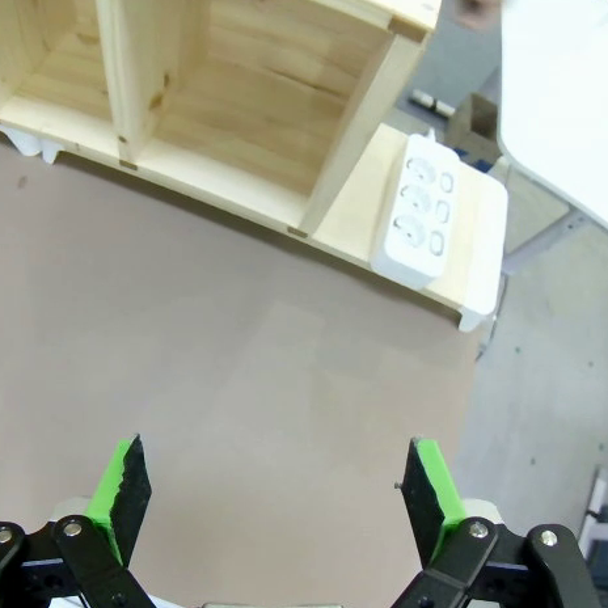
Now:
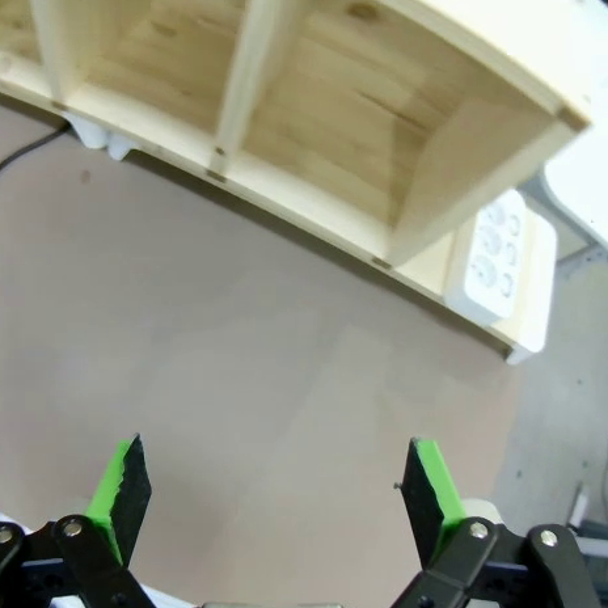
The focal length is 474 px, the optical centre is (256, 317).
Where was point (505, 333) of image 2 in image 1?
[445, 296]
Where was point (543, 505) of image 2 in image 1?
[559, 492]
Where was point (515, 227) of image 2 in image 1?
[448, 184]
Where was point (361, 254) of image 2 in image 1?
[275, 225]
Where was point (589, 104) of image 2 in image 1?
[431, 12]
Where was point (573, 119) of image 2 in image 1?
[408, 29]
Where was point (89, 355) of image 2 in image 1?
[24, 343]
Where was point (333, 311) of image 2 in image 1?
[260, 286]
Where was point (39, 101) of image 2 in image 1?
out of view
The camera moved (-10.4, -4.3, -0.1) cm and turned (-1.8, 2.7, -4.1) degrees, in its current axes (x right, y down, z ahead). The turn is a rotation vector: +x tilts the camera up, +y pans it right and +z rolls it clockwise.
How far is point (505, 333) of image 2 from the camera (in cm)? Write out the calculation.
Match in image 1: (445, 296)
Lens distortion: too large to triangulate
Depth by eye ≈ 50.9 cm
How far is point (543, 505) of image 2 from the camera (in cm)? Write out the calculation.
Match in image 1: (559, 492)
Lens distortion: too large to triangulate
Depth by eye ≈ 152.1 cm
